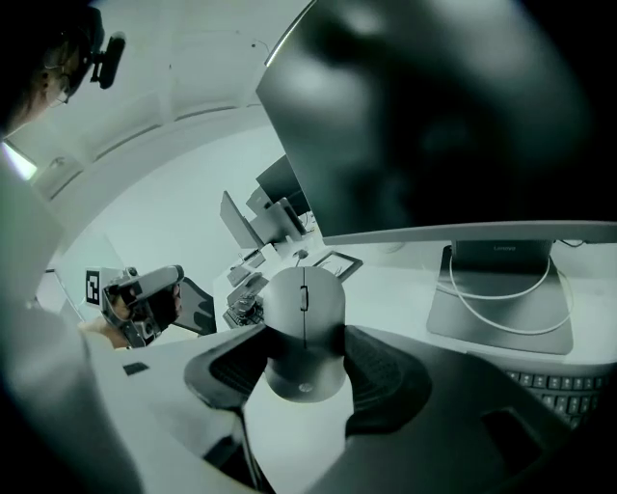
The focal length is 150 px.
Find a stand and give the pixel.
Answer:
[500,305]

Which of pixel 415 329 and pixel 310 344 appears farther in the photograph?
pixel 415 329

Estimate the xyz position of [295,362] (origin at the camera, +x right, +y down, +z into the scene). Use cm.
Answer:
(-0.8, 7.2, 8.0)

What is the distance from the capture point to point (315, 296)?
9.1 cm

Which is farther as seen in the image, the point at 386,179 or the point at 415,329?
the point at 415,329

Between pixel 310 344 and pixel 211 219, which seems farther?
pixel 211 219

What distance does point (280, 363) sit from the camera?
8.2 cm

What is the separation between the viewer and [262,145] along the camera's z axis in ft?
7.544

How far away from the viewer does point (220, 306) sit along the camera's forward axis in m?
0.641

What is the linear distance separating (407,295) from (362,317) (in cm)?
8.9

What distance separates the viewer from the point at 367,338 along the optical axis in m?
0.067

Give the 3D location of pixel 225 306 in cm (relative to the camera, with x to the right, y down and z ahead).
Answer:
(-39.4, 26.6, 60.7)

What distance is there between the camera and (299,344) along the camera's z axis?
82mm

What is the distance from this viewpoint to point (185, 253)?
5.321 feet

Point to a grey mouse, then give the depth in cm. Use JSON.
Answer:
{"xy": [305, 327], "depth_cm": 8.5}

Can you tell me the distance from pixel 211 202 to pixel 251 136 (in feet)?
4.835

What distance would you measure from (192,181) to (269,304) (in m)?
2.511

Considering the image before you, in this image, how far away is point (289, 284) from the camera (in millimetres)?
95
